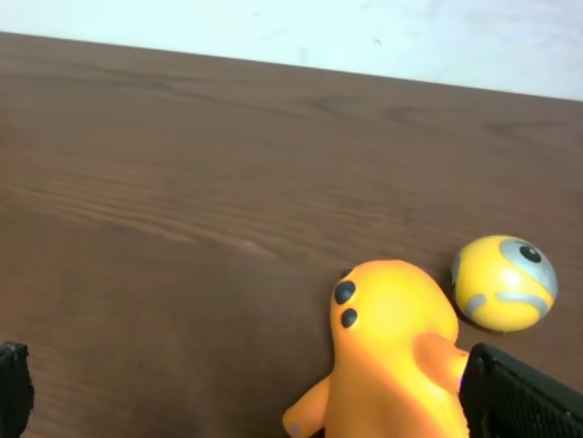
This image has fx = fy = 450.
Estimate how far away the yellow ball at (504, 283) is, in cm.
26.5
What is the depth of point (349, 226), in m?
0.36
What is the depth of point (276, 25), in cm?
57.1
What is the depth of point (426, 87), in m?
0.56
